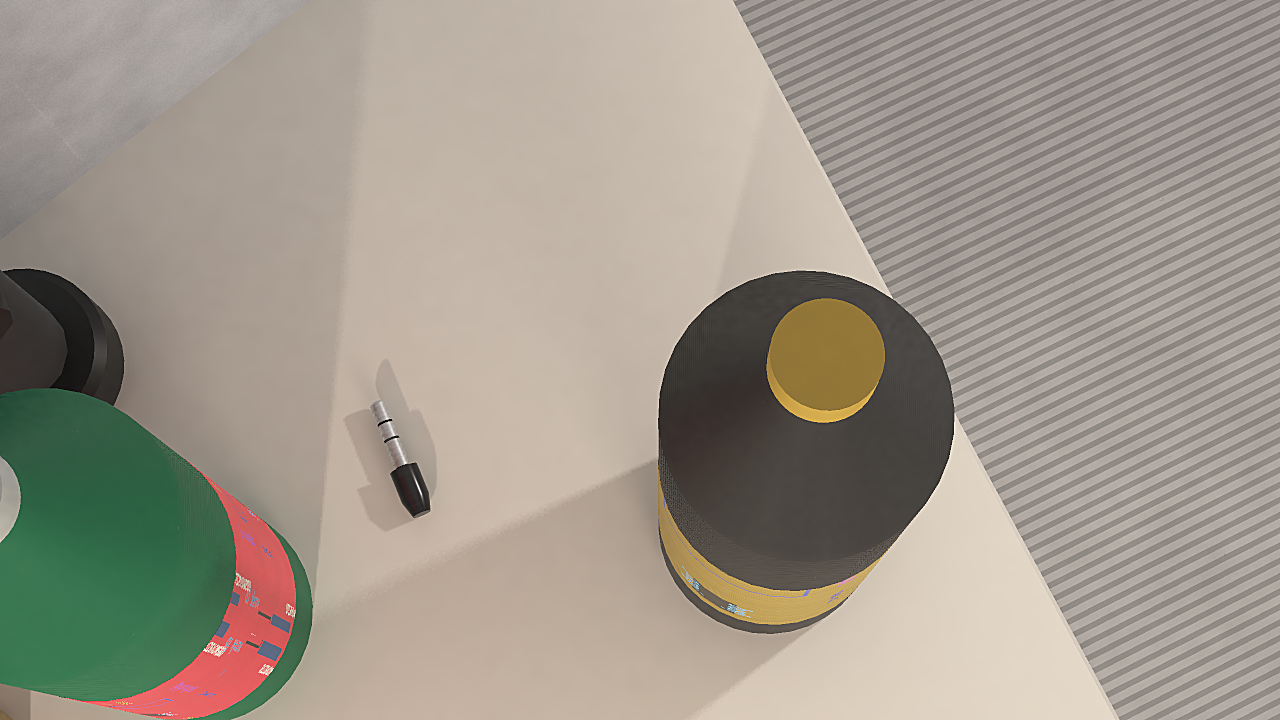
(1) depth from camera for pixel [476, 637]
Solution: approximately 32.7 inches
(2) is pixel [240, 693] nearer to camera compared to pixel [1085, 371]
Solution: yes
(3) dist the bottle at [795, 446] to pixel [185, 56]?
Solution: approximately 15.7 inches
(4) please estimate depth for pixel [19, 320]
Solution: approximately 30.0 inches
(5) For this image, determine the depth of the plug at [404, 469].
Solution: approximately 32.8 inches
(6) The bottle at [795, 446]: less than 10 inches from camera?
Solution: no
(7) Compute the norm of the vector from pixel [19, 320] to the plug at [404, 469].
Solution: approximately 6.4 inches
